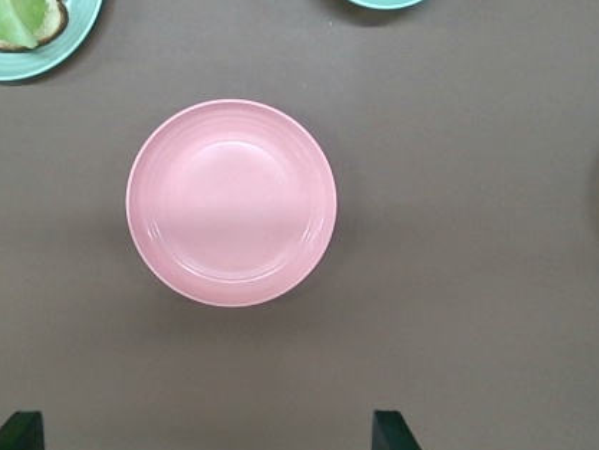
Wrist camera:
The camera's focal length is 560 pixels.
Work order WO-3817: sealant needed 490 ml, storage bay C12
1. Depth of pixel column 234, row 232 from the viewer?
Roughly 21.4 inches from the viewpoint.
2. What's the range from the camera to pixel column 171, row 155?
20.5 inches.
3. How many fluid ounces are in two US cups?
There are 16 US fluid ounces in two US cups.
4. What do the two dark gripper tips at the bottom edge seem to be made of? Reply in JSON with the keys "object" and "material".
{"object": "gripper tips", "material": "rubber or plastic"}
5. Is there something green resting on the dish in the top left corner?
Yes, there is something green on the dish in the top left corner.
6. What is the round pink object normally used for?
Serving or holding food
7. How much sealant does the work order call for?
490 ml
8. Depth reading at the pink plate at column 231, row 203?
It's roughly 21.2 inches from the lens.
